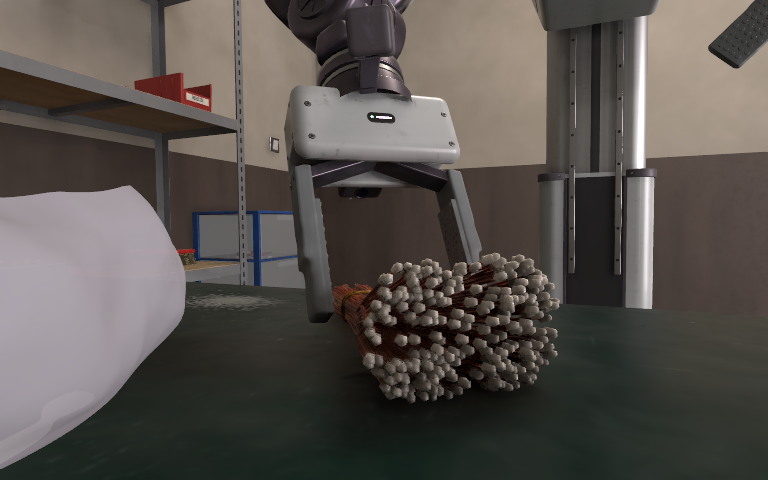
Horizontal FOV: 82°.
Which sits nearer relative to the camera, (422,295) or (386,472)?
(386,472)

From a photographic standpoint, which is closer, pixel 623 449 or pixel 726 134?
pixel 623 449

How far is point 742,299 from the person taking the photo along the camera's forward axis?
2.228 m

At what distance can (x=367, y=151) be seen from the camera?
0.276m

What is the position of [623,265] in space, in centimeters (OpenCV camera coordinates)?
(45.1, 4.8, 83.5)

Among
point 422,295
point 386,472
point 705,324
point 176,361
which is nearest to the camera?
point 386,472

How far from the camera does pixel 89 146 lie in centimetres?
165.6

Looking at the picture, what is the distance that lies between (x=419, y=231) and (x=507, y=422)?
2711 mm

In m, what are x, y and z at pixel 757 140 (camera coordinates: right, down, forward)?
(1.834, -0.489, 2.179)

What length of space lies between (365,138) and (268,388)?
15.5 cm

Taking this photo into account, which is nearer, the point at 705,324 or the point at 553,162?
the point at 705,324

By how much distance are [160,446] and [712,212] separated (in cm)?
274.8

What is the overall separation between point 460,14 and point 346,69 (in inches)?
109.14

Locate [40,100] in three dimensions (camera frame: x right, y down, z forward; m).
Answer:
(-1.094, -0.444, 1.414)

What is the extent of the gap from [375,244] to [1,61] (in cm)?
218.4

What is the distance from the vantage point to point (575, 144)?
0.863 meters

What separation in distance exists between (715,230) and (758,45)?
8.094 ft

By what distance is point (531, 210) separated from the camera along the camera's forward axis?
2599 mm

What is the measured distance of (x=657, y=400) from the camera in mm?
188

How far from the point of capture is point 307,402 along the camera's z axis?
0.189 m

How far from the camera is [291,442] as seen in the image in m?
0.155

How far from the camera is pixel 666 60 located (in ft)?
7.581

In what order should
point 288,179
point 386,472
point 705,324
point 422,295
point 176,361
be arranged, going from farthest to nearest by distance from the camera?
point 288,179 → point 705,324 → point 176,361 → point 422,295 → point 386,472
